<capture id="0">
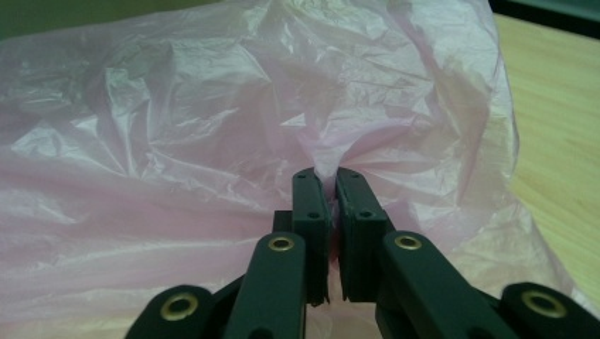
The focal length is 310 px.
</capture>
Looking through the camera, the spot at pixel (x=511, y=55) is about 27.6cm away.
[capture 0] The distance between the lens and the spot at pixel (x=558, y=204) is 16.6cm.
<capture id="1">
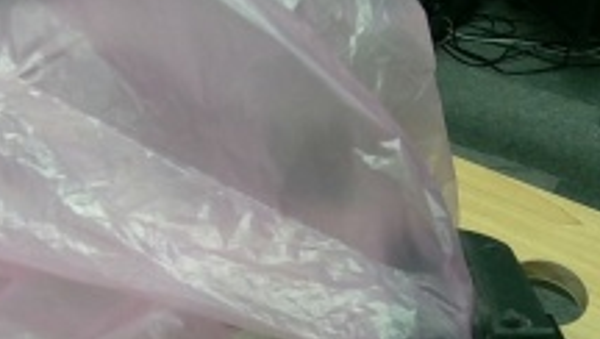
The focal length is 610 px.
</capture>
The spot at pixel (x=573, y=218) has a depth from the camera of 36.9cm.
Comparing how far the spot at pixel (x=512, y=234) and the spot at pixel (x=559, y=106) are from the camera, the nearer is the spot at pixel (x=512, y=234).
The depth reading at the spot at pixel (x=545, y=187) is 136.1cm.
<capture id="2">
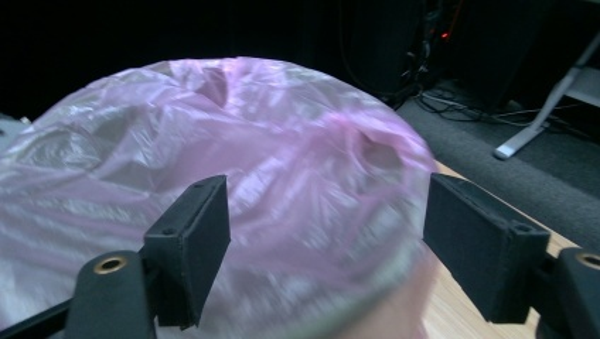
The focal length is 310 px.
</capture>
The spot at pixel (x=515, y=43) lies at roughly 139.3cm from the camera.
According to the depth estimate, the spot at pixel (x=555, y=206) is 129.8cm from the camera.
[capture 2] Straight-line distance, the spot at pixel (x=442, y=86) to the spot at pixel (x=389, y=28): 69.3cm.
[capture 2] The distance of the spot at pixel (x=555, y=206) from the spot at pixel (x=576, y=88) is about 61.7cm.
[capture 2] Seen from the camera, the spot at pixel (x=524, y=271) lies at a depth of 6.8cm.
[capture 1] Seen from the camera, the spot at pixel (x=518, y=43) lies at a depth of 186.2cm.
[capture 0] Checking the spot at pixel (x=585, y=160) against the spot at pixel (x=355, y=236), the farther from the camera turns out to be the spot at pixel (x=585, y=160).
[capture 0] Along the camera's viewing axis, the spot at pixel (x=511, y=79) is 24.9cm out.
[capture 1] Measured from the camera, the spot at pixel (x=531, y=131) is 153.4cm away.
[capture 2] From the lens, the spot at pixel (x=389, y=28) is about 151.1cm away.
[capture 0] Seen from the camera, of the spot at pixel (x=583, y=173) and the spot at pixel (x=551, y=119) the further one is the spot at pixel (x=551, y=119).
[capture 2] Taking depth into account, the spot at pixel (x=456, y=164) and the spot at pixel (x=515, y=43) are 60.7cm apart.
